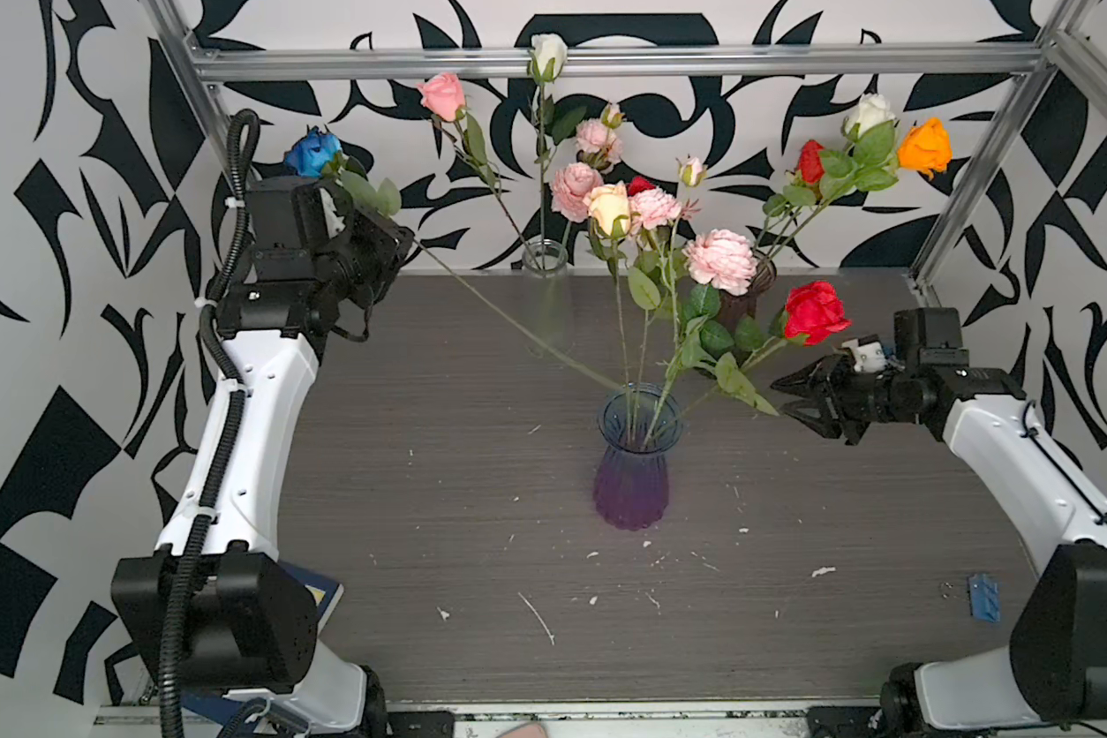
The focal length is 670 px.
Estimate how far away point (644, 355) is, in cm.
79.8
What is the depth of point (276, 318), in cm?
53.4
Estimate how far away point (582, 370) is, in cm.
74.1
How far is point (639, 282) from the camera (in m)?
0.768
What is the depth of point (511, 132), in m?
1.076
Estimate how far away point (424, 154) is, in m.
1.100
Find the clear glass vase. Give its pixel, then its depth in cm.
(547, 292), 104.7 cm
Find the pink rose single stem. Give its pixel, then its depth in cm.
(468, 136), 88.6 cm
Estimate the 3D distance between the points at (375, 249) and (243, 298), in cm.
17.2
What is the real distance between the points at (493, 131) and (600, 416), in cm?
53.5
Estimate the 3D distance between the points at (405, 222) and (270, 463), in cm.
78.0
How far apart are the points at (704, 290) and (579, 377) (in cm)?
16.5
